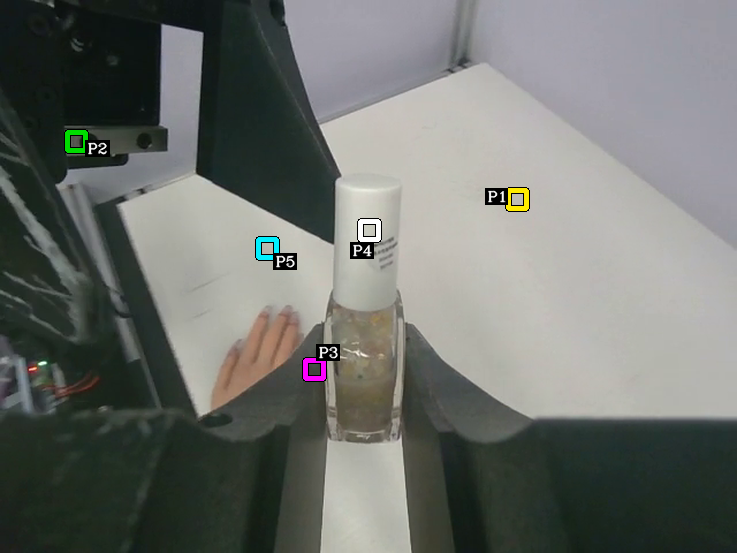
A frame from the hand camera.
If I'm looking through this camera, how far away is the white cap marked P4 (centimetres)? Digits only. 10.7
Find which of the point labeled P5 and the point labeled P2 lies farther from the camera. point labeled P5
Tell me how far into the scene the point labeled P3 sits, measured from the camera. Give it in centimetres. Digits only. 10.5
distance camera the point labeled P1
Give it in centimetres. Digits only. 65.4
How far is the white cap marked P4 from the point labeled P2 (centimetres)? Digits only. 10.9
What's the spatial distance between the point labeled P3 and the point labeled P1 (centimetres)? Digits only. 61.1
